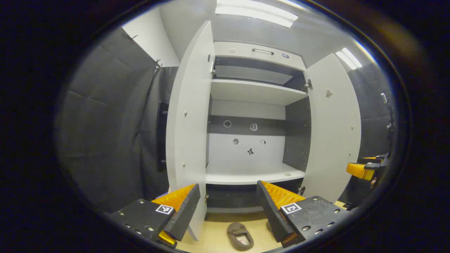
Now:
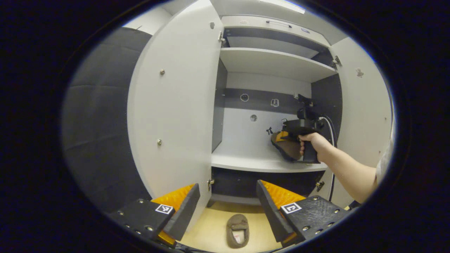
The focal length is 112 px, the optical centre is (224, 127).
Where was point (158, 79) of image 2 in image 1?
[183, 120]
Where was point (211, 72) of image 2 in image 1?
[205, 106]
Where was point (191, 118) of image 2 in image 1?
[196, 145]
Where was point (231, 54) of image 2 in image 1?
[218, 85]
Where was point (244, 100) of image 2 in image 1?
[227, 126]
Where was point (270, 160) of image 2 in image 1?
[254, 175]
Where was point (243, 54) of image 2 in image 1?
[228, 87]
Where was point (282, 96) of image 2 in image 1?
[260, 121]
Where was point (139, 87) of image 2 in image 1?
[176, 127]
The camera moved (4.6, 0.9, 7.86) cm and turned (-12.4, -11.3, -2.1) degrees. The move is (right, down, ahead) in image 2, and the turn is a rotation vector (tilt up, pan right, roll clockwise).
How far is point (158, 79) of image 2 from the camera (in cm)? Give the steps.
In image 1: (183, 120)
Lens distortion: too large to triangulate
Estimated depth ≈ 10.4 cm
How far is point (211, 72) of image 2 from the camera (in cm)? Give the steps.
In image 1: (205, 106)
Lens distortion: too large to triangulate
Estimated depth ≈ 27.1 cm
